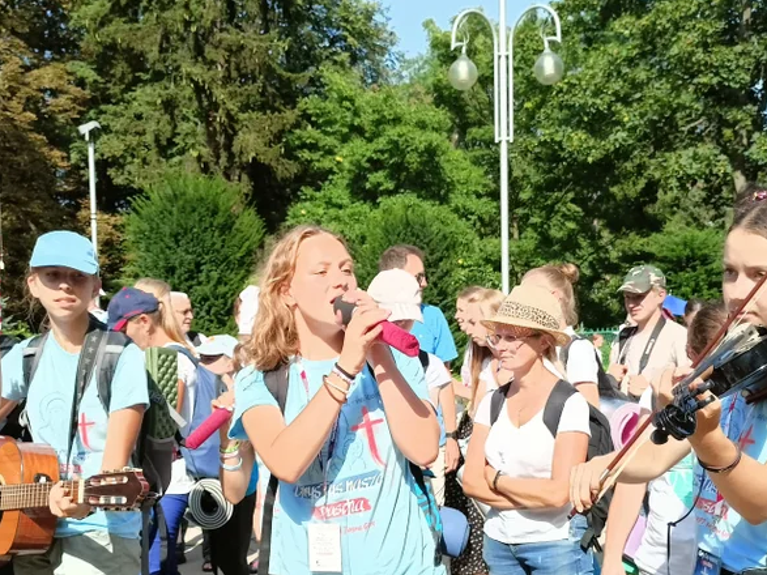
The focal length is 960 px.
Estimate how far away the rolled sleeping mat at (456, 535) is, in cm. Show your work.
Endpoints: (452, 507), (456, 557)
Real size ≈ 20.8 cm
Apparent size = √((456 − 452)² + (557 − 507)²) = 50 px
Depth = focal length × real size / apparent size = 960 × 20.8 / 50 = 399.4 cm
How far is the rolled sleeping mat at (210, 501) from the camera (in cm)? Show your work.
Endpoints: (210, 478), (210, 530)
Real size ≈ 21.7 cm
Apparent size = 530 − 478 = 52 px
Depth = focal length × real size / apparent size = 960 × 21.7 / 52 = 400.6 cm
